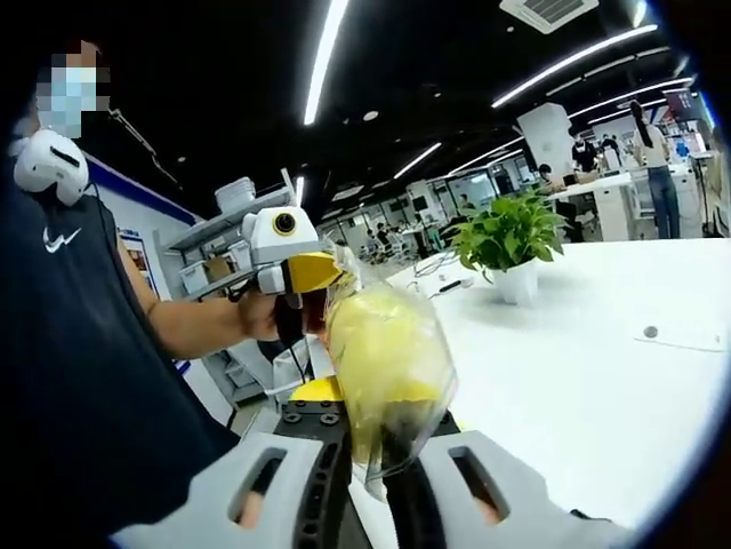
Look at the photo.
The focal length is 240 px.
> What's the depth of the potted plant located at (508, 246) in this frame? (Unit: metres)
About 0.515 m.
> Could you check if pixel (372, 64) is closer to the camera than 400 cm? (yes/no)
Yes.
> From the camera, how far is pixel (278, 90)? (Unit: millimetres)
The depth is 1857 mm.
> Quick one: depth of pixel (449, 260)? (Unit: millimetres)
I'd estimate 1549 mm.
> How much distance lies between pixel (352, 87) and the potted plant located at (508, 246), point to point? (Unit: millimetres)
Roughly 2774 mm.
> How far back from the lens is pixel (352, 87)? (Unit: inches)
Roughly 88.6 in from the viewpoint.
